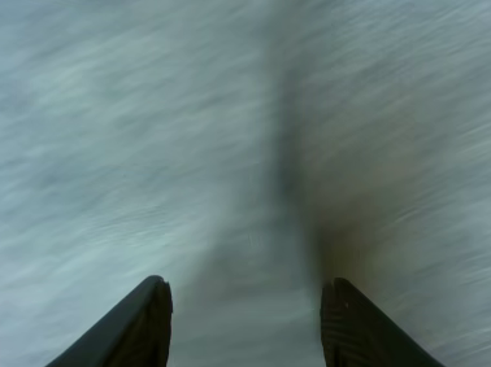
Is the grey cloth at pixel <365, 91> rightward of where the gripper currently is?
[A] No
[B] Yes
[B] Yes
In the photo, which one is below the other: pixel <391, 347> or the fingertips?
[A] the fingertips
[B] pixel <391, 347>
[B] pixel <391, 347>
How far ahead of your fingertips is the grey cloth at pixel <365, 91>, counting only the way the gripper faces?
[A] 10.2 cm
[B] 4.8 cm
[A] 10.2 cm
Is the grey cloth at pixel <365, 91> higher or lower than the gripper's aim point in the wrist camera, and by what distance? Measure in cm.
1.7 cm up.
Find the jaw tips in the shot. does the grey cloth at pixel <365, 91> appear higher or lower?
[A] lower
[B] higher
[B] higher
